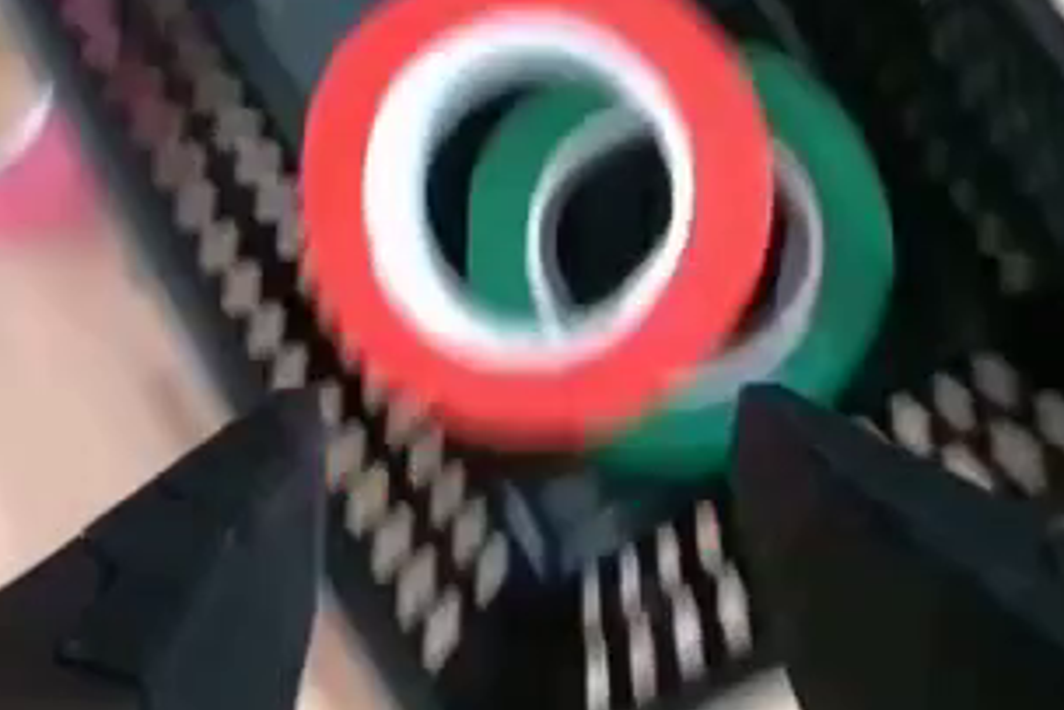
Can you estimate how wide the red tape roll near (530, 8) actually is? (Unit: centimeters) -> 6.3 centimeters
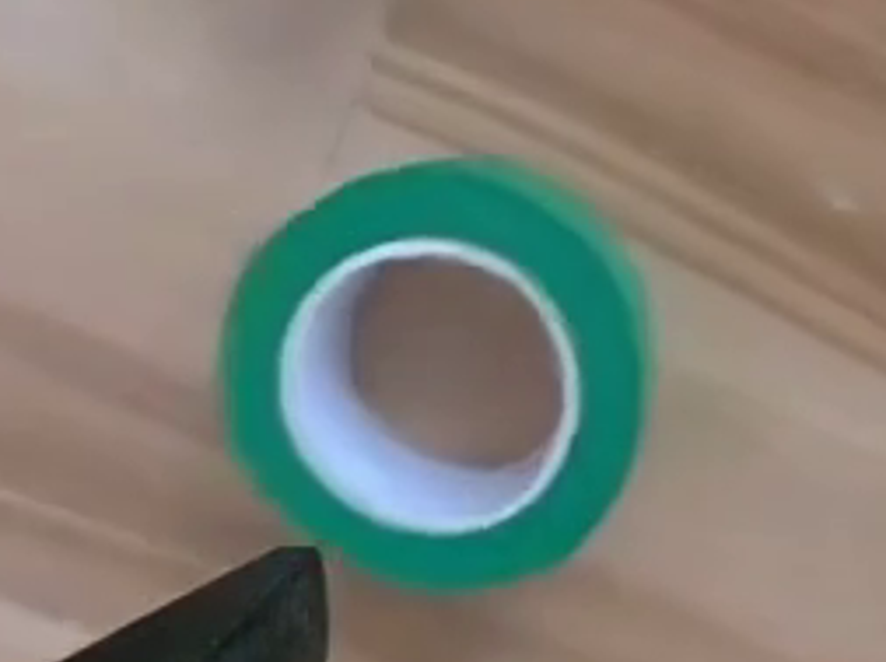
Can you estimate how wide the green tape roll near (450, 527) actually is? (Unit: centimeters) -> 6.1 centimeters
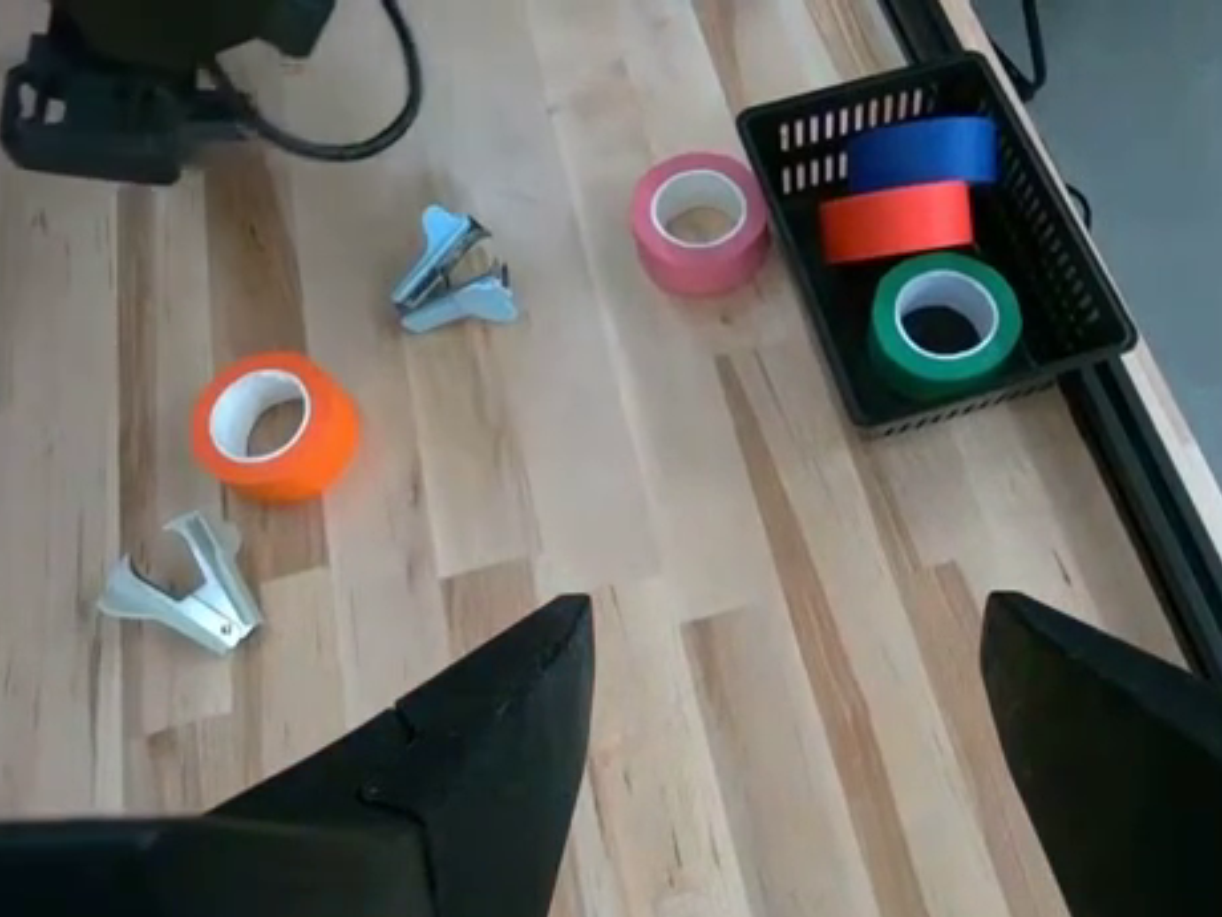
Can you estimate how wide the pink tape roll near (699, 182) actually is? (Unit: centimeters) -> 5.9 centimeters
